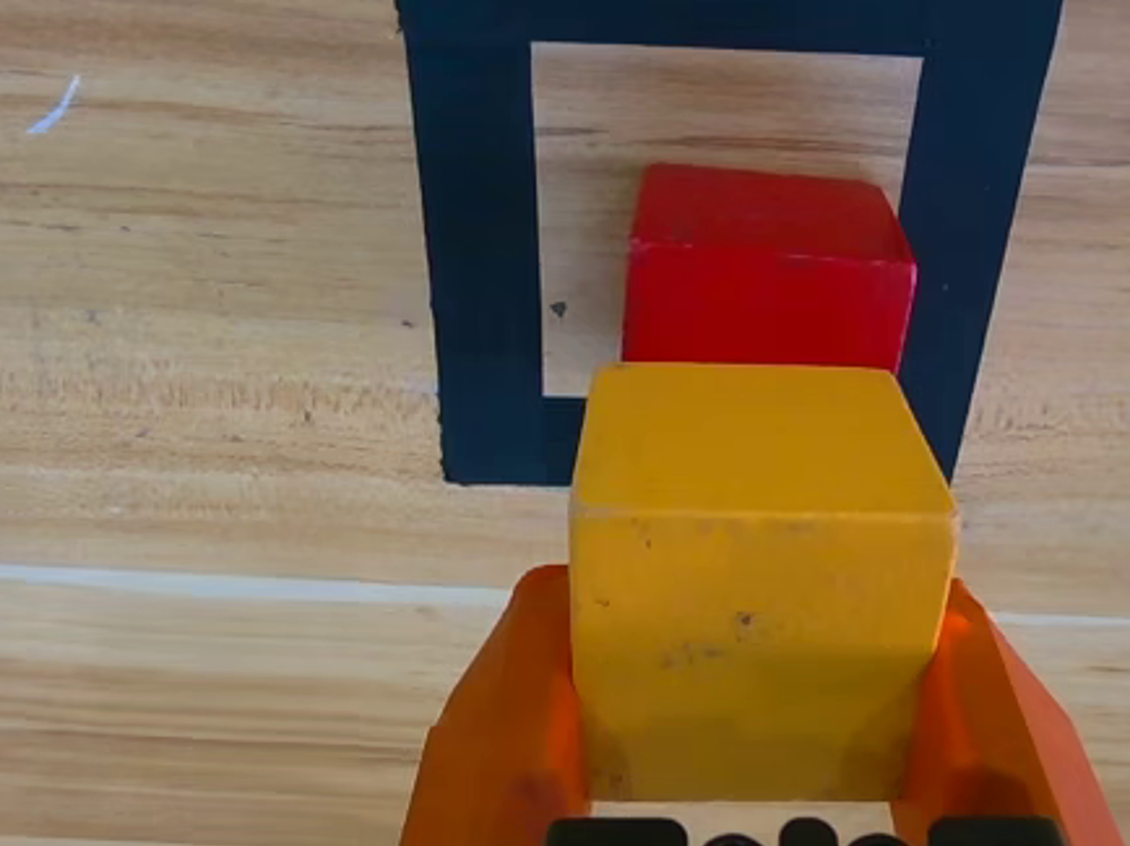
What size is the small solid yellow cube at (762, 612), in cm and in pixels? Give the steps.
Physical span ≈ 5.4 cm
Edge pixels: (762, 368), (762, 797)
Span in the image = 797 - 368 = 429 px
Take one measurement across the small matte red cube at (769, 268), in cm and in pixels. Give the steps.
Physical span ≈ 3.9 cm
Edge pixels: (629, 261), (915, 276)
Span in the image = √((915 - 629)² + (276 - 261)²) = 286 px
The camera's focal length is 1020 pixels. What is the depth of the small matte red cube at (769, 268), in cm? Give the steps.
Depth = focal length × physical span / span in the image = 1020 × 3.9 / 286 = 13.9 cm
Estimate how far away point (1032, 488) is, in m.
0.205
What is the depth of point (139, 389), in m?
0.195
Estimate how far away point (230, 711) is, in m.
0.244
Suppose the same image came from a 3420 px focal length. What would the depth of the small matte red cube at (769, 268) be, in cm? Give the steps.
Depth = focal length × physical span / span in the image = 3420 × 3.9 / 286 = 46.6 cm
